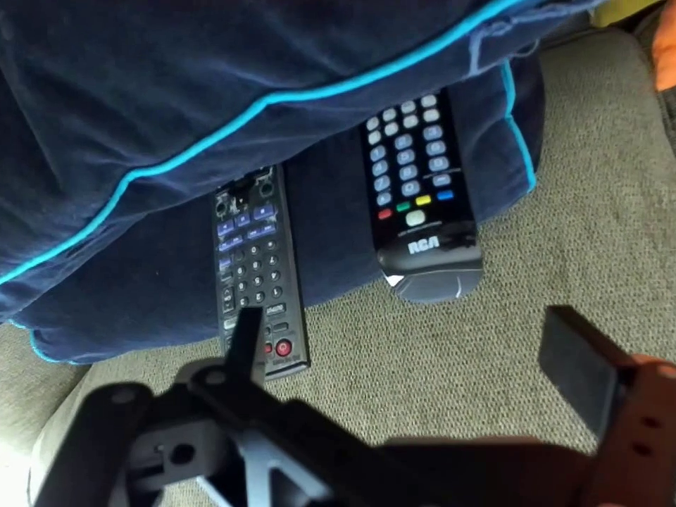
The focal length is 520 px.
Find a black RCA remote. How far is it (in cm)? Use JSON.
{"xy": [425, 229], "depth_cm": 22.8}
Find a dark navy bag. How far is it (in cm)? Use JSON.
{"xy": [67, 127], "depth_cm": 18.4}
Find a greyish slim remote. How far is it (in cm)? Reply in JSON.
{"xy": [260, 267], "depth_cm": 27.6}
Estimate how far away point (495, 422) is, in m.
0.34
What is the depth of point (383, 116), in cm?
25.3
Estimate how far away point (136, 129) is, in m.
0.18
